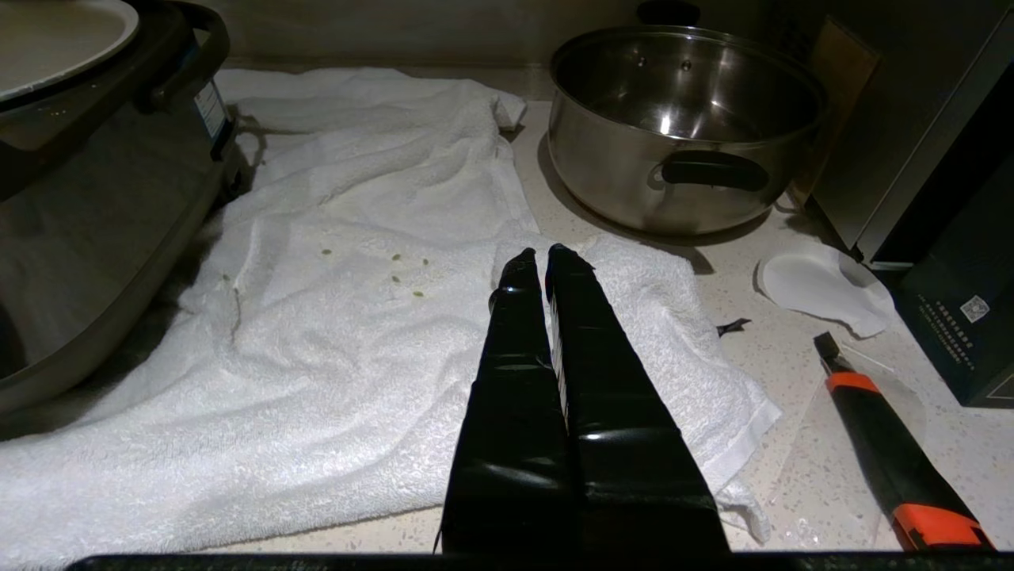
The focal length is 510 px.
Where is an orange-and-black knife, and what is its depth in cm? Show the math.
Position in the image: (887, 444)
Edges: (863, 475), (913, 437)
Size in the image = √((913 − 863)² + (475 − 437)²) = 63 px
Real size ≈ 4.1 cm
Depth = focal length × real size / size in the image = 510 × 4.1 / 63 = 33.2 cm
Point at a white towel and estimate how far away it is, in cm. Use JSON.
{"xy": [316, 334], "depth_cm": 37.9}
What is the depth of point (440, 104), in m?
0.589
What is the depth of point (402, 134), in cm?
54.8
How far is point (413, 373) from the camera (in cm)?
35.9
